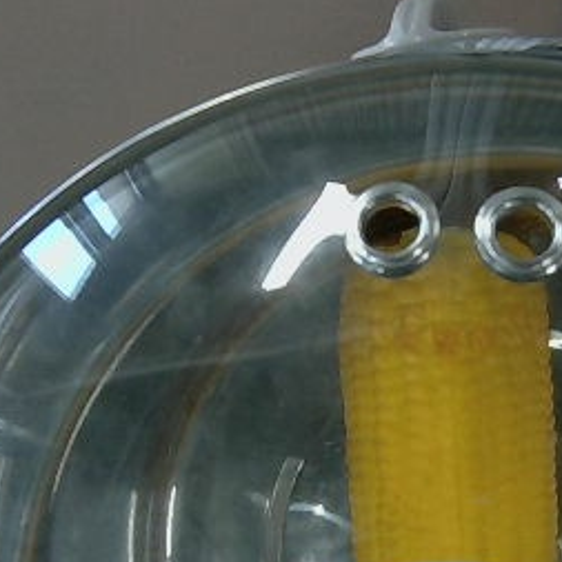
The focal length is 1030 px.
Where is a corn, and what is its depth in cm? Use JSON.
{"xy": [443, 347], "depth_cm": 22.6}
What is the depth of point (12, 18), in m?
0.337
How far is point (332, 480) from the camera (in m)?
0.288
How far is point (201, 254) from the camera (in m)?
0.214
